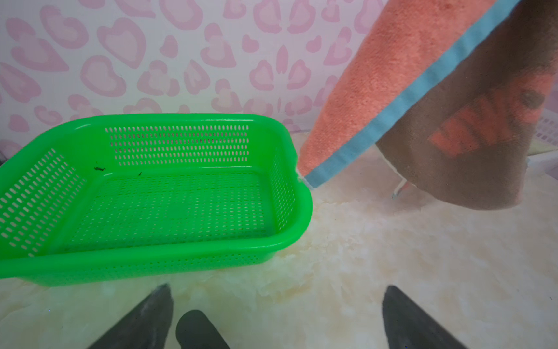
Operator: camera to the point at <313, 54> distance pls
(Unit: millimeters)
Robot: 497 mm.
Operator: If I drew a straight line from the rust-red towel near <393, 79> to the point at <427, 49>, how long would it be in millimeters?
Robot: 23 mm.
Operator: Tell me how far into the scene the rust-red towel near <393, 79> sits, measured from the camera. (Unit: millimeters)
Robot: 143 mm.
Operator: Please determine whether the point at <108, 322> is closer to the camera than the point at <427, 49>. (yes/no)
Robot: No.
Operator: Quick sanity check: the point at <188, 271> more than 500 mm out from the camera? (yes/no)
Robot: No.
